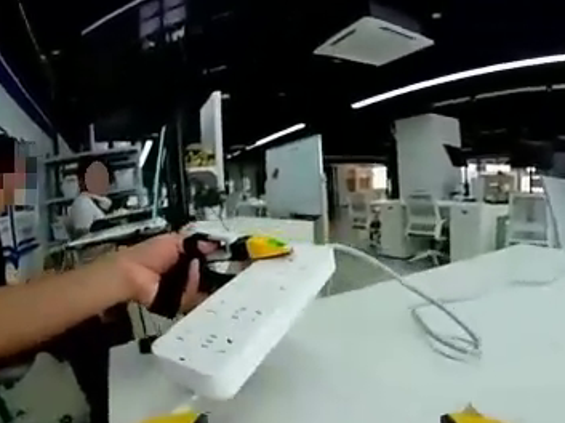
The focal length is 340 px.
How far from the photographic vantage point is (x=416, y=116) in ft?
18.380

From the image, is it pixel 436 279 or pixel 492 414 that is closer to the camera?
pixel 492 414

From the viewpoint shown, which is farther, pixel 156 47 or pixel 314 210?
pixel 314 210

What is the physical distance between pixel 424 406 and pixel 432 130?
20.218 ft

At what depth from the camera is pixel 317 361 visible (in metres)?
0.344

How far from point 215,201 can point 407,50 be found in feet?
8.169

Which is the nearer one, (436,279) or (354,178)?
(436,279)

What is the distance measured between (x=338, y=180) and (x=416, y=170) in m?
1.471

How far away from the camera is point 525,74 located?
3870 mm

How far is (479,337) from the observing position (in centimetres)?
34.5

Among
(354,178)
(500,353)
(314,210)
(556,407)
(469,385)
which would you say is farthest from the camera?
(354,178)

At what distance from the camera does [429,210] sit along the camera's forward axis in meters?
3.688

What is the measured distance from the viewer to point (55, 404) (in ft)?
4.096

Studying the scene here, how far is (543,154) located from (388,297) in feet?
12.752

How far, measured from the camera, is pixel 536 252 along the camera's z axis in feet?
2.569

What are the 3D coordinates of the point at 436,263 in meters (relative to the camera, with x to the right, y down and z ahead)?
(1.799, 0.579, 3.631)

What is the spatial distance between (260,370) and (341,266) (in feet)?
12.561

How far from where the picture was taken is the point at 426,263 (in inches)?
148.59

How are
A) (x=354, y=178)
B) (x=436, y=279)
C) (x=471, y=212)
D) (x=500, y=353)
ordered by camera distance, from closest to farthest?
(x=500, y=353)
(x=436, y=279)
(x=471, y=212)
(x=354, y=178)

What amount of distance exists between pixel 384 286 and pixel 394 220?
12.414 ft

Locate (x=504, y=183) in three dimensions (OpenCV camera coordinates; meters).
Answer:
(3.648, -0.603, 4.730)

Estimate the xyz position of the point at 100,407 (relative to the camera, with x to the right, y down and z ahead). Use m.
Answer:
(-0.868, 0.833, 1.176)

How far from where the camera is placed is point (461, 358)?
12.16 inches
